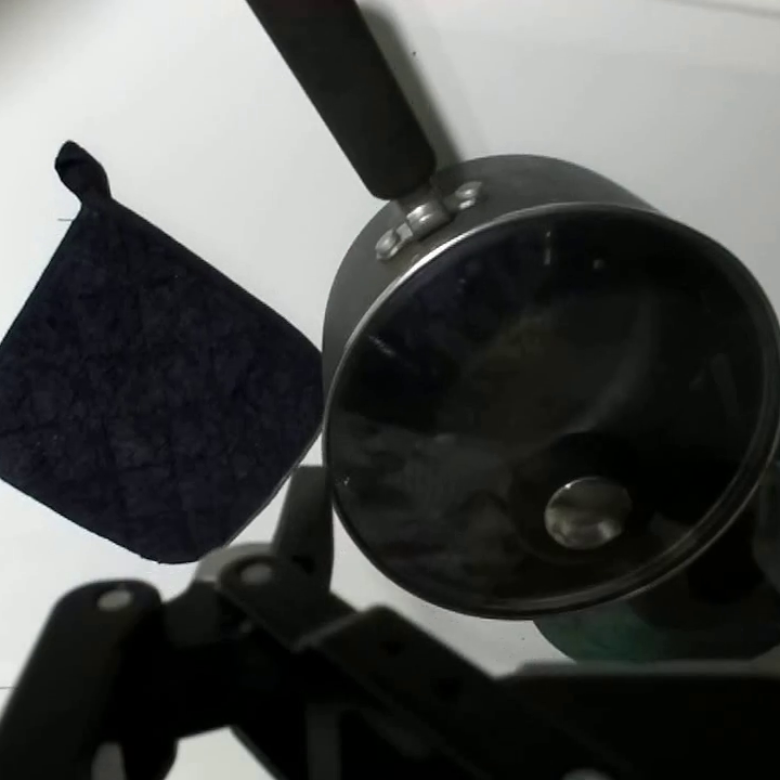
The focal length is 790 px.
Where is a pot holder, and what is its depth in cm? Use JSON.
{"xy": [146, 415], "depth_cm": 41.8}
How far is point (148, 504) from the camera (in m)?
0.443
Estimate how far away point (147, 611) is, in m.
0.105
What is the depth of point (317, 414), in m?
0.432
